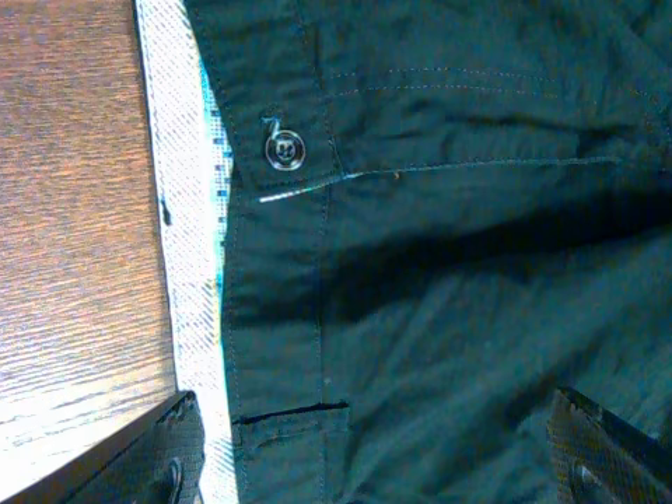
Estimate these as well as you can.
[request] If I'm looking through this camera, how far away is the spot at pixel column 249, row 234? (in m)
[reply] 0.196
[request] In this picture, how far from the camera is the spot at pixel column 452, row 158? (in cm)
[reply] 20.7
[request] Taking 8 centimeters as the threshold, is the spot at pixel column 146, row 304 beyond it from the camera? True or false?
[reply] True.
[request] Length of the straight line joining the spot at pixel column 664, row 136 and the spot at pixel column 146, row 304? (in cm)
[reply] 26.8
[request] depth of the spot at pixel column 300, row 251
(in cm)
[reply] 20.3
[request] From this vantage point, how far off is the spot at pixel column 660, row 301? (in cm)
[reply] 24.3
